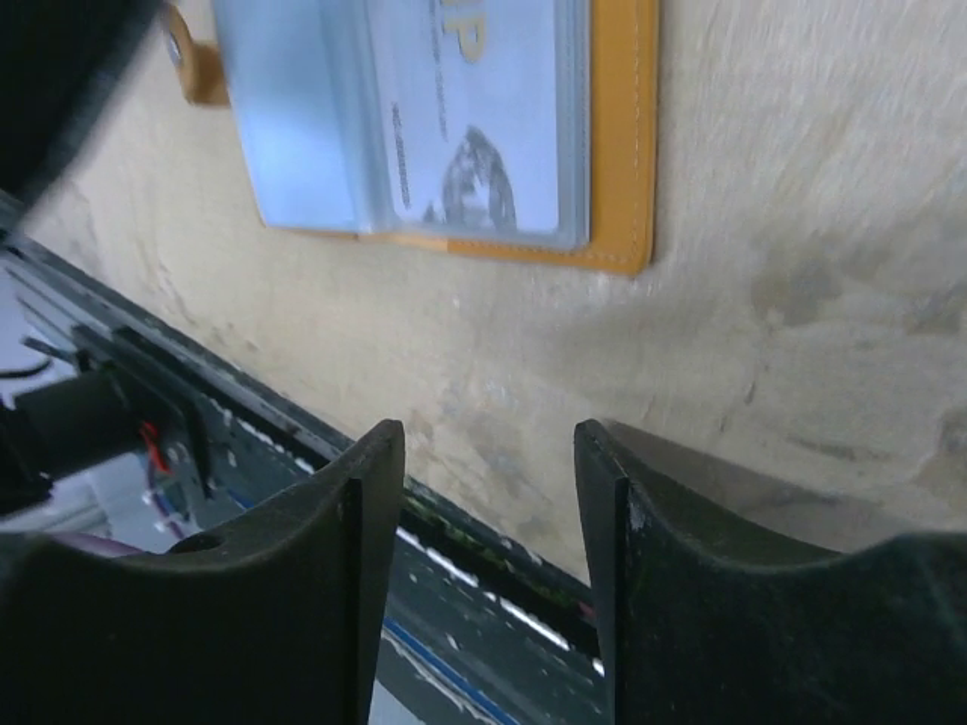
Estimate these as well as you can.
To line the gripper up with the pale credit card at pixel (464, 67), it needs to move 0.5 centimetres to the left.
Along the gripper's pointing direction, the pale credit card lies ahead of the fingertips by 5.2 centimetres.
